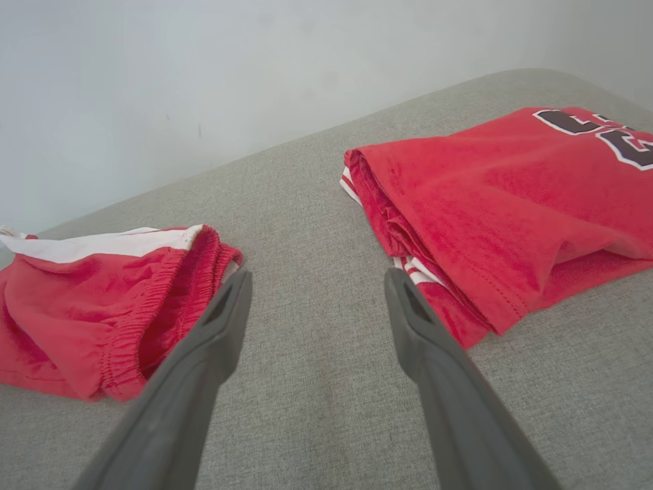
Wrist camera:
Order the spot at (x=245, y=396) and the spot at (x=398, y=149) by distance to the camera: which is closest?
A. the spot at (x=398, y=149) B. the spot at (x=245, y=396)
B
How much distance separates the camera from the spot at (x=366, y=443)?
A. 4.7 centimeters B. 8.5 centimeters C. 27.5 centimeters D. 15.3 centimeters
D
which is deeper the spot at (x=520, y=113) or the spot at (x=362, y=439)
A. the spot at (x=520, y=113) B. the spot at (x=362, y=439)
A
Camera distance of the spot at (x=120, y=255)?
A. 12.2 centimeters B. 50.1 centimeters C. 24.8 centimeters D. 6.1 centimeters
C
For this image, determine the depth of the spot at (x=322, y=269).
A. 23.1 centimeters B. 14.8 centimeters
A
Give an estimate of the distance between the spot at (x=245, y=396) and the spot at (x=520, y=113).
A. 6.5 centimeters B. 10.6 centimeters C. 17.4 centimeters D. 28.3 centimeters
D
